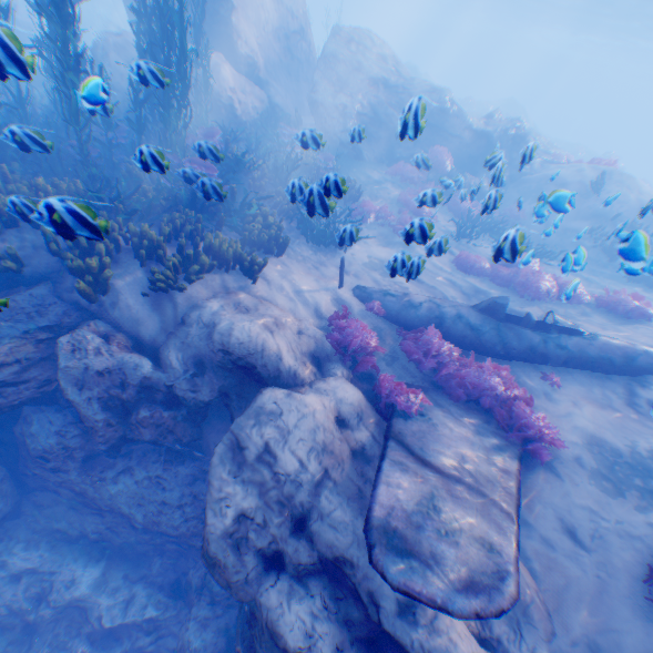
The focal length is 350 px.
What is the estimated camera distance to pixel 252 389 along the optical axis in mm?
6915

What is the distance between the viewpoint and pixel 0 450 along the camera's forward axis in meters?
7.28

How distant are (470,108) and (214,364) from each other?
3942cm

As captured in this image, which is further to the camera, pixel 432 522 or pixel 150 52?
pixel 150 52

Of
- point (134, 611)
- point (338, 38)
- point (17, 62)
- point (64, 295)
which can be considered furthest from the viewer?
point (338, 38)

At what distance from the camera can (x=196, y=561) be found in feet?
26.2

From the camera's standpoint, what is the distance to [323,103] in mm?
16757

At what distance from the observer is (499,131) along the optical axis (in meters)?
17.8

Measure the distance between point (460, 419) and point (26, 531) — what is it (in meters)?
10.2

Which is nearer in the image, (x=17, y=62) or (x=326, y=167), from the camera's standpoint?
(x=17, y=62)

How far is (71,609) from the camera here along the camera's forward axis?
7852 mm

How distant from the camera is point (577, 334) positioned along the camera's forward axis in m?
8.30

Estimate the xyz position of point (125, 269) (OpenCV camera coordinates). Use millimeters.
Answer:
(-4004, -1122, 7094)

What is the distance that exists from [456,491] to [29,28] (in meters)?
32.6

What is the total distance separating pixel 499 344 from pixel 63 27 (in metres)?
11.3

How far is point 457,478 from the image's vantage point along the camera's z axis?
5.22m

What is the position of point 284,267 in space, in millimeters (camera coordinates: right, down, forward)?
(-1120, -1556, 9489)

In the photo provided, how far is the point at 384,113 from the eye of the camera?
1754 centimetres

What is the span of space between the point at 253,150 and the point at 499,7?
54.2 metres

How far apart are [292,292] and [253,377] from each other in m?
2.52

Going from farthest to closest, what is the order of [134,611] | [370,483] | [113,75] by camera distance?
1. [113,75]
2. [134,611]
3. [370,483]

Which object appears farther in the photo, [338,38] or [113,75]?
[338,38]

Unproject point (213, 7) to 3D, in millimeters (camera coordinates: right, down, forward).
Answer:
(-4293, -12113, 13757)
